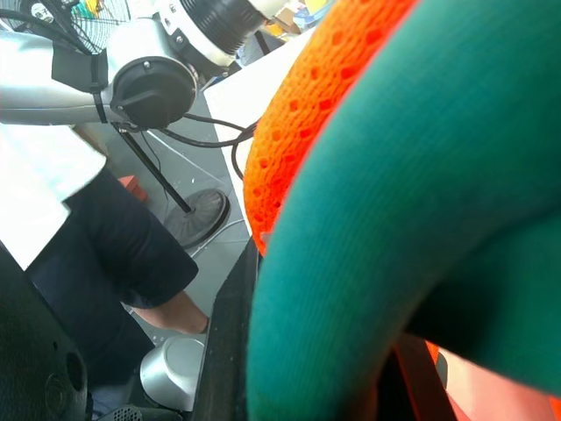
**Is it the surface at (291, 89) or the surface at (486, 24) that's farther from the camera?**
I'd go with the surface at (291, 89).

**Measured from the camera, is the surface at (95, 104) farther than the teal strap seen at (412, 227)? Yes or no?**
yes

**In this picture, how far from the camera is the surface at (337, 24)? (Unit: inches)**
Depth: 2.4 inches.

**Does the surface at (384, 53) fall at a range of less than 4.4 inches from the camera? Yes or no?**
yes

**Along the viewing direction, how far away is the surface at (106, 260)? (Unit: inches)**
Close to 24.4 inches.

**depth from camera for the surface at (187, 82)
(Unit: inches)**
Approximately 10.9 inches.

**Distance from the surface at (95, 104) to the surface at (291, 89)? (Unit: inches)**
They're about 10.8 inches apart.

